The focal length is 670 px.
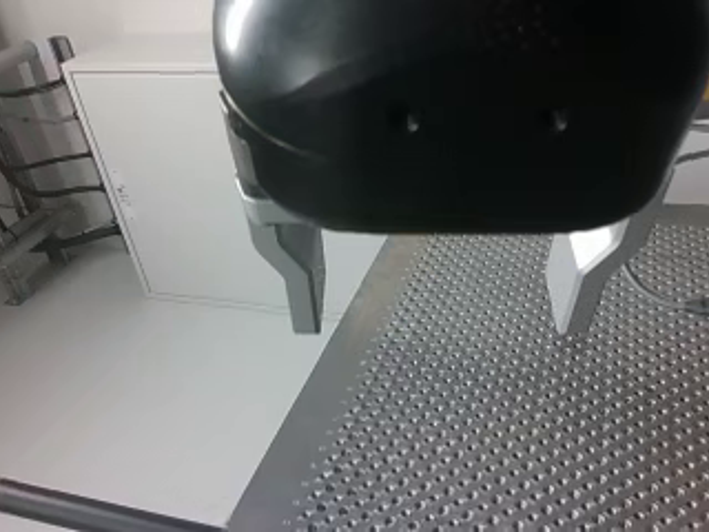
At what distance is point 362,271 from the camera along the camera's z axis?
1.796 meters

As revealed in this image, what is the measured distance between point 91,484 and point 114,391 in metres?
0.302

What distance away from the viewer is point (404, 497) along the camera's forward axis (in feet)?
1.835

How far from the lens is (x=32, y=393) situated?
5.994 feet

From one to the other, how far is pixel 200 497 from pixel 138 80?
98.4 cm

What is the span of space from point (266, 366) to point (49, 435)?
1.787ft

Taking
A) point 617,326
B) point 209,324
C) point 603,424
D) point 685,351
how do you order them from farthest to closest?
point 209,324 → point 617,326 → point 685,351 → point 603,424

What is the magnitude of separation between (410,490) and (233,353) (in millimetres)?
1344

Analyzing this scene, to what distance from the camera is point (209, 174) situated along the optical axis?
69.25 inches

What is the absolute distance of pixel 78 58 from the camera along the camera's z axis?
5.752 feet

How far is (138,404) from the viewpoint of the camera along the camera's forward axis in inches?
68.38

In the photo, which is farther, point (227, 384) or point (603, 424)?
point (227, 384)

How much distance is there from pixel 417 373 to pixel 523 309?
0.156 meters

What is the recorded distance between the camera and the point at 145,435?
163.8 cm

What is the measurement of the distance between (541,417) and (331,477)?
201 millimetres

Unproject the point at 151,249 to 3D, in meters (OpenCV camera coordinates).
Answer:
(-0.587, -0.047, 1.994)

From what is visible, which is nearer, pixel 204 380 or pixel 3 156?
pixel 204 380

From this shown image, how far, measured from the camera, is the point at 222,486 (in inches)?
58.14

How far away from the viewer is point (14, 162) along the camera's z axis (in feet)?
7.384

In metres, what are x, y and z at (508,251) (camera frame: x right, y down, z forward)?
(0.198, -0.019, 0.855)

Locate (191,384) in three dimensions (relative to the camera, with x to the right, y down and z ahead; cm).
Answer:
(-42.3, 30.9, 176.9)

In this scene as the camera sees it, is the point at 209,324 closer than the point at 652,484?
No

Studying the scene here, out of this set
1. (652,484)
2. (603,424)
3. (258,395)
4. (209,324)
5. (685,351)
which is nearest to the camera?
(652,484)
